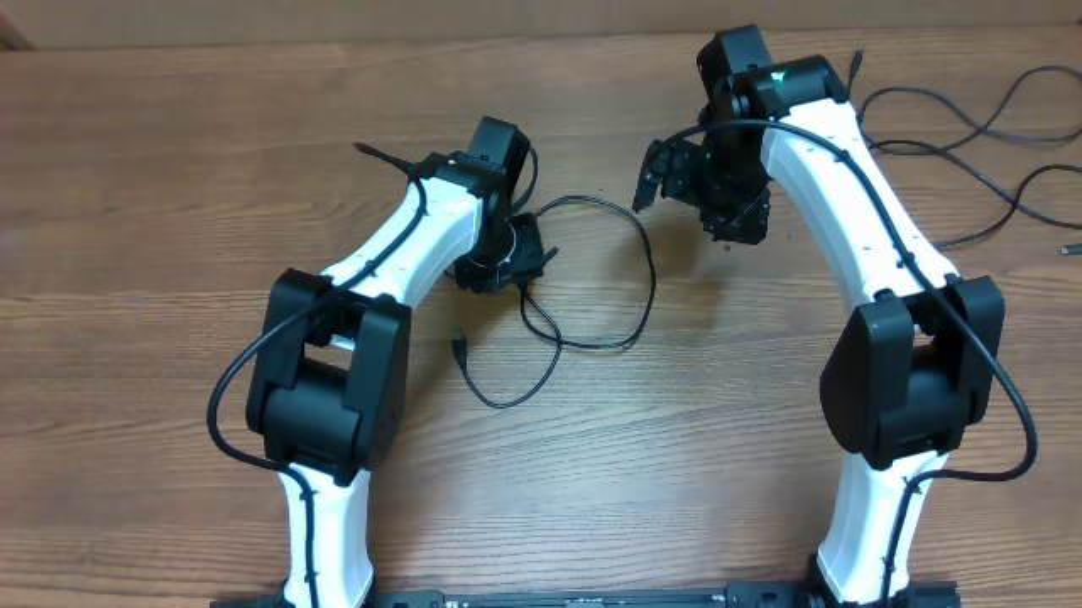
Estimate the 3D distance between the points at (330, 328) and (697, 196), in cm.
39.4
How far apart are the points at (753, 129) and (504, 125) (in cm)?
25.1
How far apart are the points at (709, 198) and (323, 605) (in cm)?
50.9
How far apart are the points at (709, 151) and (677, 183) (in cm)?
4.7
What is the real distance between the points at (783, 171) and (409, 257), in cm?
29.1
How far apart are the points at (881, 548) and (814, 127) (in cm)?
33.5
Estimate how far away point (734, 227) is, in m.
0.78
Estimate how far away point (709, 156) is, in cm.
73.0
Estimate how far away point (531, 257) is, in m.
0.84
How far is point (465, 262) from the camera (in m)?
0.86
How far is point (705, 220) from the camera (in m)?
0.78
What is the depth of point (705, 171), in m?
0.74
